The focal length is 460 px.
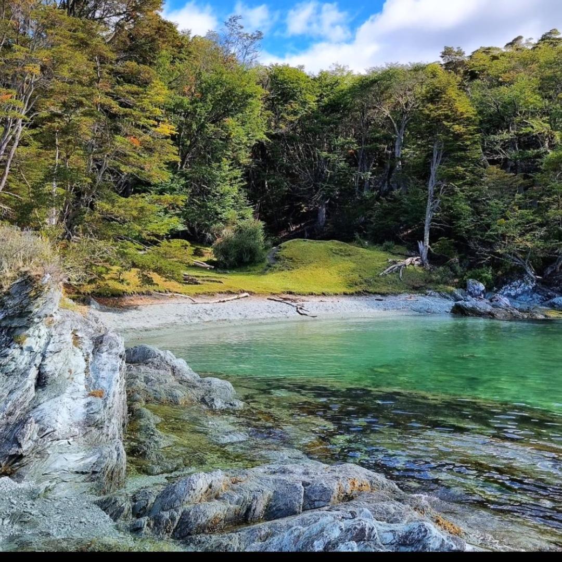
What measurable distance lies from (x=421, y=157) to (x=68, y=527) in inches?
1562

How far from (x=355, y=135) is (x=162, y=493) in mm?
50363

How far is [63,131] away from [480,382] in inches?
752

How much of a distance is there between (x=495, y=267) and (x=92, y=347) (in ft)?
115

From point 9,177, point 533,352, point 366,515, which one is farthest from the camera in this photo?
point 9,177

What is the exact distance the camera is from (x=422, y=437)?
24.5 ft

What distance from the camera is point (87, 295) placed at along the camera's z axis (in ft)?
70.6

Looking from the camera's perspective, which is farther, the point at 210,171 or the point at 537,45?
the point at 537,45

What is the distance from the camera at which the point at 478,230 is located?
3625cm

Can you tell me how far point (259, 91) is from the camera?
135ft

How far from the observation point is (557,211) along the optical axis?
3125 centimetres

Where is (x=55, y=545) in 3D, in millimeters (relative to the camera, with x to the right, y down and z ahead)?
(-1761, 2066, 3611)

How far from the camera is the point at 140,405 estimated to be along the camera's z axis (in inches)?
329

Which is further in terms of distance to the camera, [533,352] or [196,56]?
[196,56]

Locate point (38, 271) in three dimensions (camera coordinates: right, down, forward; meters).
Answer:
(-3.77, -0.15, 7.20)

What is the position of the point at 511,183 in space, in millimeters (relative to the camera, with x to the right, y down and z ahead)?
(17639, -7474, 35438)

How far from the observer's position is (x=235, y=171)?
138ft

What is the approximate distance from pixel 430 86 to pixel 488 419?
108 ft

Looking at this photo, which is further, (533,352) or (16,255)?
(533,352)

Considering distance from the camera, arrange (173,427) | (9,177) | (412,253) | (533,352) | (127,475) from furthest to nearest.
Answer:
(412,253) > (9,177) > (533,352) > (173,427) > (127,475)

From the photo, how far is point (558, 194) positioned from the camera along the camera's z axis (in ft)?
110

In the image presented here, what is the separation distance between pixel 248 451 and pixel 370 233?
3875 centimetres

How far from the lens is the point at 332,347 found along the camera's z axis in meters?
17.3
